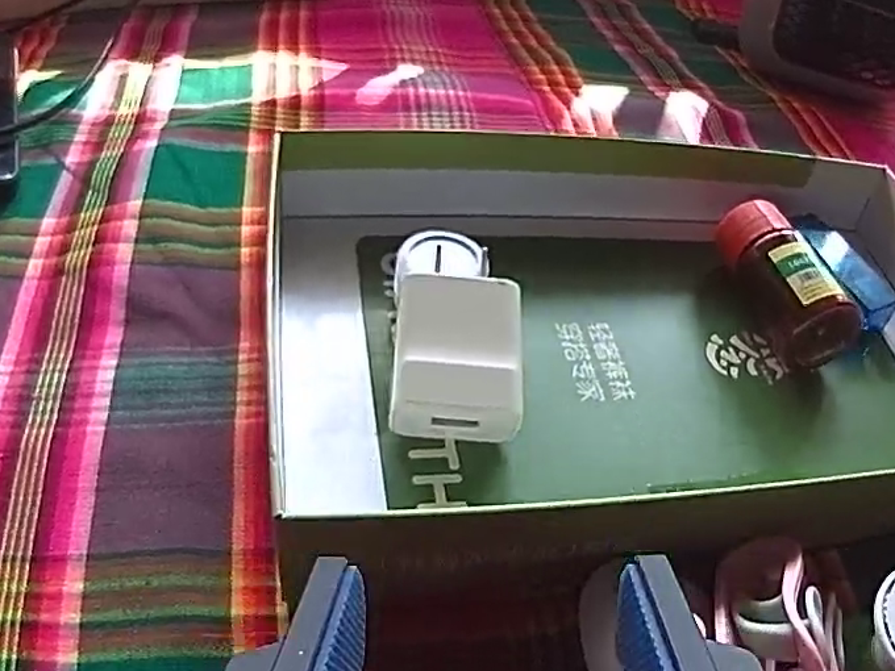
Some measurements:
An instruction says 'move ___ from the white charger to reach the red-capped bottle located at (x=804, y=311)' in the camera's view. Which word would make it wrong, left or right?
left
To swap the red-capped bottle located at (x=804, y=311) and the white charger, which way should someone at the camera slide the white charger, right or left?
right
